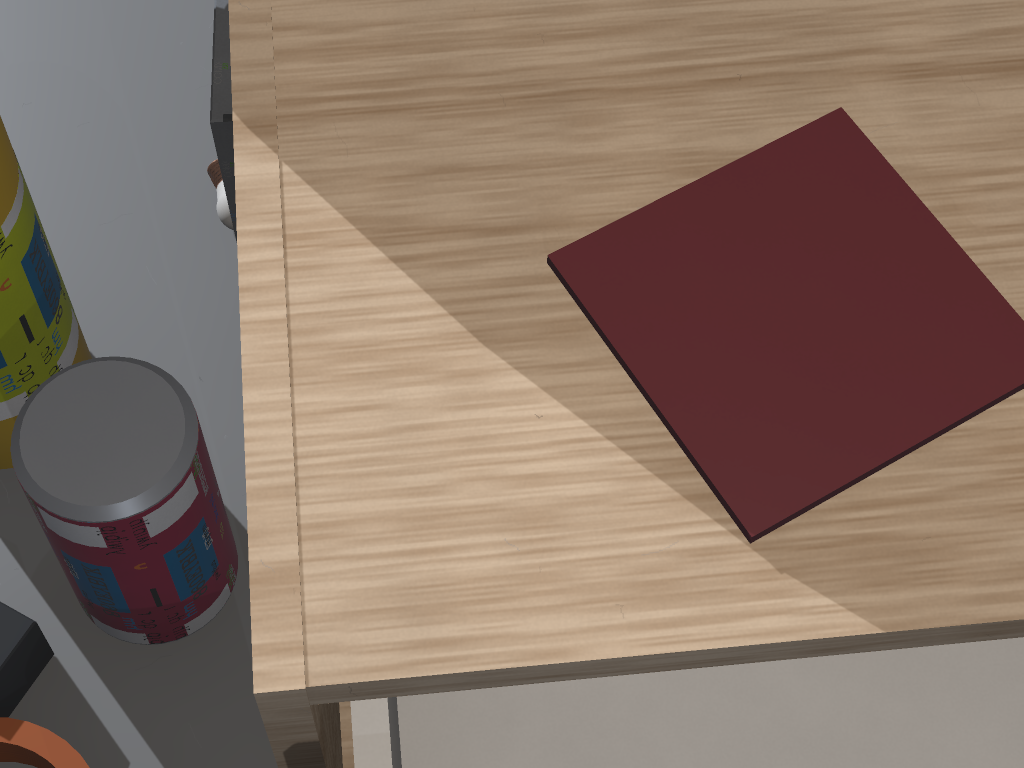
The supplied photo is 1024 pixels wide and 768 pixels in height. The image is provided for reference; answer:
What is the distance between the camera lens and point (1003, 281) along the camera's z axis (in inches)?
16.94

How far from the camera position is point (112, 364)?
2.255 feet

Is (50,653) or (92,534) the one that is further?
(50,653)

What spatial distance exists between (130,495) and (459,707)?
207mm

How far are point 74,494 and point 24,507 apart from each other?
14.3 cm

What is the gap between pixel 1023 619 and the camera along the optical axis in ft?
1.28

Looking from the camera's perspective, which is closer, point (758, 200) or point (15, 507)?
point (758, 200)

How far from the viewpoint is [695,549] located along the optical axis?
0.40 m

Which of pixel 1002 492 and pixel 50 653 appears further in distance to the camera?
pixel 50 653

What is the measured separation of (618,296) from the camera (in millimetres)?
424

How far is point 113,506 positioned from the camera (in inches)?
26.00

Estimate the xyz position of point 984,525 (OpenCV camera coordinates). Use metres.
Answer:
(0.099, 0.030, 0.401)

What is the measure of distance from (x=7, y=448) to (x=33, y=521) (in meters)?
0.03

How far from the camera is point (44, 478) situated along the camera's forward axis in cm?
66.5

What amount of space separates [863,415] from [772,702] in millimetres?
117

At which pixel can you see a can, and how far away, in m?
(127, 497), 0.661 m

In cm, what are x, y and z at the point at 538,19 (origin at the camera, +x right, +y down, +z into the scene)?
(0.6, -8.9, 46.7)

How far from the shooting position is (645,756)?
19.35 inches
